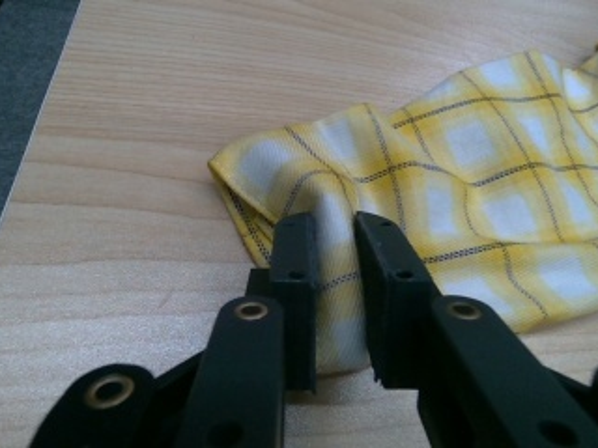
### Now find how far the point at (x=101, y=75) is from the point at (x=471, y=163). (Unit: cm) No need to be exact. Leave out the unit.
13

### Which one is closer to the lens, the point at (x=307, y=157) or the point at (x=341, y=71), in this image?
point at (x=307, y=157)

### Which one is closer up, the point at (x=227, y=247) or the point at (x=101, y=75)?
point at (x=227, y=247)

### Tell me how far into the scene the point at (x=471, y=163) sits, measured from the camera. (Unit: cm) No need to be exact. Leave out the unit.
14

